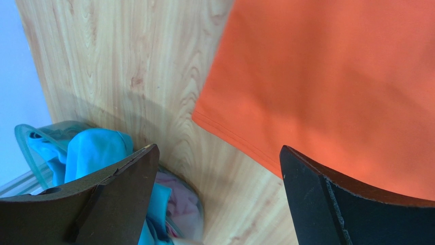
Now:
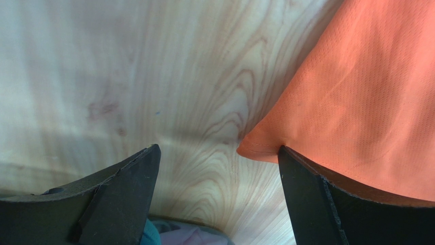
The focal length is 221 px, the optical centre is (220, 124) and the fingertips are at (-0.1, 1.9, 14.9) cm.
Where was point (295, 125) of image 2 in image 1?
[219, 105]
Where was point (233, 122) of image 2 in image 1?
[192, 99]
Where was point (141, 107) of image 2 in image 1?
[151, 83]
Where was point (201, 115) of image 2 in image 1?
[177, 92]
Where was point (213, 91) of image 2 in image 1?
[181, 78]
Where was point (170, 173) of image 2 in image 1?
[165, 129]
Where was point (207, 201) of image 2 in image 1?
[186, 160]
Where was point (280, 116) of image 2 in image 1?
[210, 97]
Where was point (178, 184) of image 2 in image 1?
[170, 139]
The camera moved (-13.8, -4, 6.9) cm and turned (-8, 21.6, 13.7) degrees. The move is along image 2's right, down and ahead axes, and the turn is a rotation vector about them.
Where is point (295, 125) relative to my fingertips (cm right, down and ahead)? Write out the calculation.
Same point in image 1: (219, 105)
Lens distortion: small
With the camera's turn undone = (219, 105) rotated by (8, -21.6, -13.7) degrees = (122, 82)
Parallax in x = 122 - 295 = -173 px
Pixels from centre = 122 - 220 = -98 px
Depth = (focal length * move right - pixels from centre * move ahead) / parallax = (221 * (-13.8) - (-98) * 6.9) / (-173) = (-3049.8 - (-676.2)) / (-173) = -2373.6 / (-173) = 13.7 cm
Right of the camera = (x - centre x) * depth / focal length = (295 - 220) * 13.7 / 221 = 4.6 cm
Down from the camera = (y - centre y) * depth / focal length = (125 - 124) * 13.7 / 221 = 0.1 cm
Offset = (right, down, depth) - fingertips = (4.6, 0.1, 13.7) - (-0.1, 1.9, 14.9) = (4.7, -1.8, -1.2) cm
If I closed now, would that point be between the fingertips? no
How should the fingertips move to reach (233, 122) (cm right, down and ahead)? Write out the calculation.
Same point in image 1: (192, 99)
Lens distortion: small
With the camera's turn undone = (192, 99) rotated by (8, -21.6, -13.7) degrees = (87, 81)
Parallax in x = 87 - 233 = -146 px
Pixels from centre = 87 - 220 = -133 px
Depth = (focal length * move right - pixels from centre * move ahead) / parallax = (221 * (-13.8) - (-133) * 6.9) / (-146) = (-3049.8 - (-917.7)) / (-146) = -2132.1 / (-146) = 14.6 cm
Right of the camera = (x - centre x) * depth / focal length = (233 - 220) * 14.6 / 221 = 0.9 cm
Down from the camera = (y - centre y) * depth / focal length = (122 - 124) * 14.6 / 221 = -0.1 cm
Offset = (right, down, depth) - fingertips = (0.9, -0.1, 14.6) - (-0.1, 1.9, 14.9) = (1.0, -2.0, -0.3) cm
If I closed now, would that point be between the fingertips? maybe
